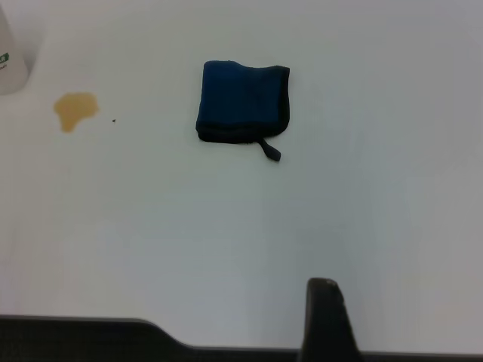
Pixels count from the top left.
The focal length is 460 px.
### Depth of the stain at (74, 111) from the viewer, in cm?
58.2 centimeters

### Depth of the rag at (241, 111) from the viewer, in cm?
55.9 centimeters

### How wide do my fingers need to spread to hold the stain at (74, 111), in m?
0.054 meters

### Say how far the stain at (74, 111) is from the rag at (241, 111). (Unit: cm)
21.2 centimeters

